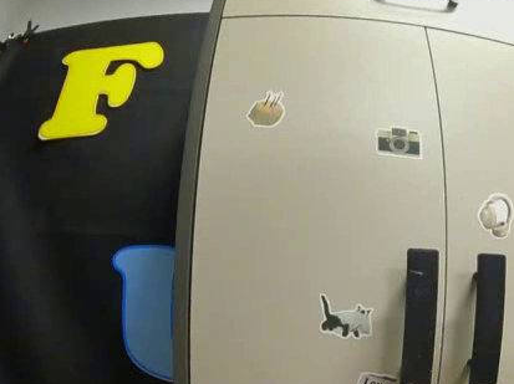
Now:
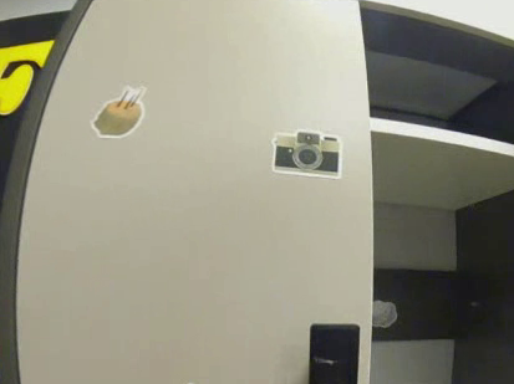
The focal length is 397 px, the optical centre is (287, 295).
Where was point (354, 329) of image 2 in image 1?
[436, 252]
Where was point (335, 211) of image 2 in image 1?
[418, 182]
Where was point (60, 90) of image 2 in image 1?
[214, 91]
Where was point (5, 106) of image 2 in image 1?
[114, 99]
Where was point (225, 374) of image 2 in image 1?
[348, 288]
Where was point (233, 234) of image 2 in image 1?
[353, 195]
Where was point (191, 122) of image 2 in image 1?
[319, 120]
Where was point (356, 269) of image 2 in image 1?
[436, 223]
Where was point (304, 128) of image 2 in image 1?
[395, 125]
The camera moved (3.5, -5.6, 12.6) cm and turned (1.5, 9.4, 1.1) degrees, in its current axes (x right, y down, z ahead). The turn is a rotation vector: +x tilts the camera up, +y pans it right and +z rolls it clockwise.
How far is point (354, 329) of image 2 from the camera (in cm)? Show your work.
In image 1: (436, 252)
Lens distortion: too large to triangulate
Depth by eye ≈ 22.2 cm
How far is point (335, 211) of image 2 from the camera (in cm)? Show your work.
In image 1: (418, 182)
Lens distortion: too large to triangulate
Depth by eye ≈ 25.8 cm
